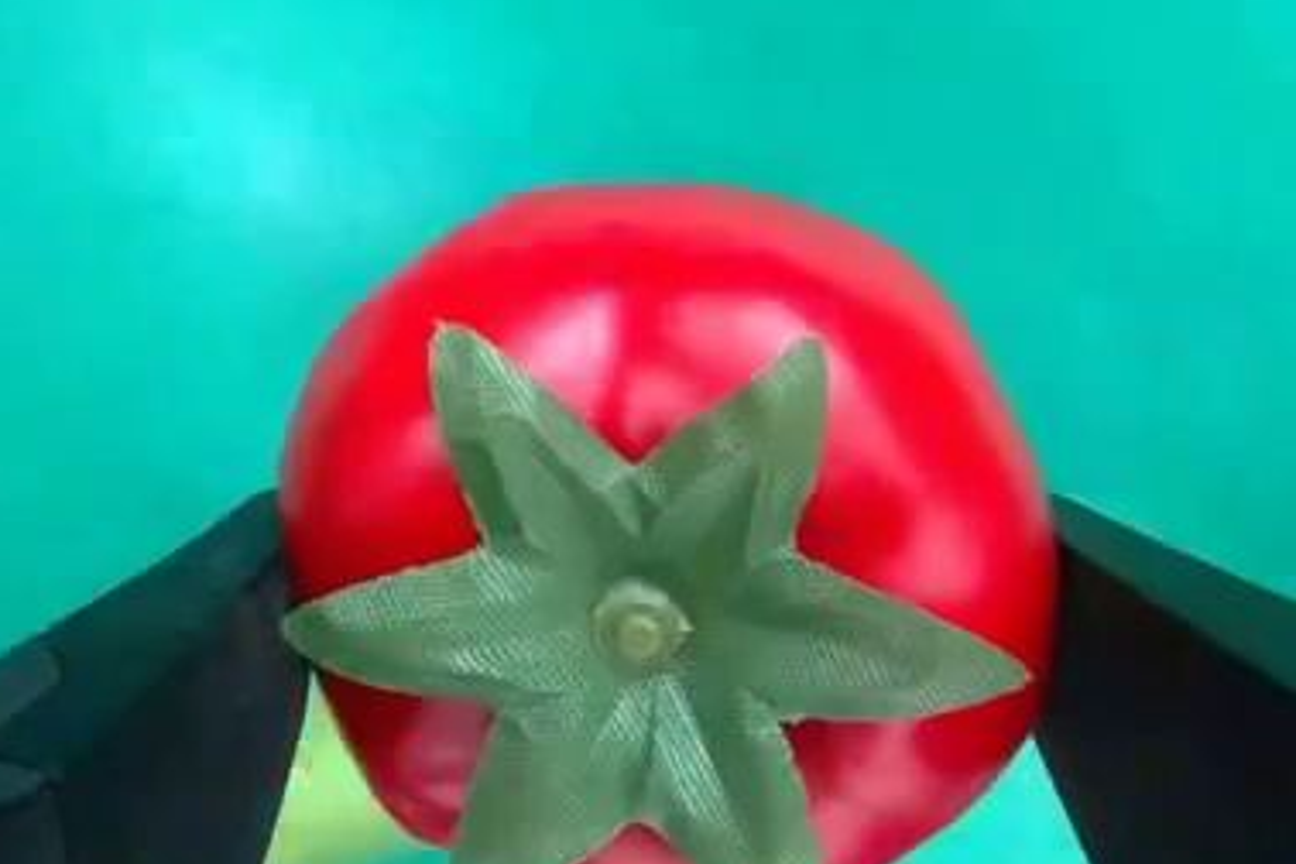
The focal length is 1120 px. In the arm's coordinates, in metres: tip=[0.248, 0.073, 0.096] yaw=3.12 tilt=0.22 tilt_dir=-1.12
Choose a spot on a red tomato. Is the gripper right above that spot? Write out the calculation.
Red tomato: pixel (642, 289)
Spot straight below the gripper: (691, 552)
Gap right in the image ≈ -0.005 m
Gap up in the image ≈ 0.028 m
Image right, in the arm's axes = (cos(yaw), sin(yaw)) = (cos(3.12), sin(3.12)) = (-1.000, 0.022)
Image up, in the arm's axes = (-sin(yaw), cos(yaw)) = (-0.022, -1.000)
Move = gap right * image right + gap up * image up = -0.005 * (-1.000, 0.022) + 0.028 * (-0.022, -1.000) = (0.004, -0.028) m
New position = tip + move = (0.248, 0.073) + (0.004, -0.028) = (0.252, 0.045) m
Distance to move = sqrt(0.004^2 + (-0.028)^2) = 0.028 m
Lined up (within 0.02 m)? 0.028 >= 0.02, so no
